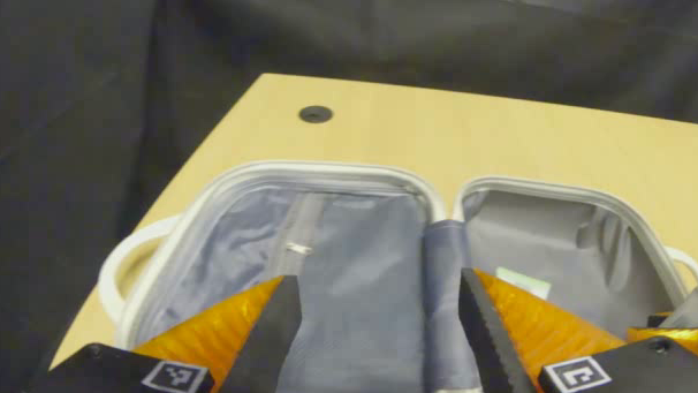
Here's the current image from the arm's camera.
The distance between the camera and the point at (63, 142) comes out to 73.9 centimeters.
The nearer to the camera, of the point at (293, 241) and the point at (510, 28), is the point at (293, 241).
Weighing the point at (448, 95) against the point at (219, 74) for camera distance, the nearer is the point at (448, 95).
The point at (638, 152) is farther from the camera than the point at (469, 184) by 20.2 centimeters.
In the real scene, the point at (510, 28) and the point at (469, 184) are separated by 69.1 centimeters, point to point.
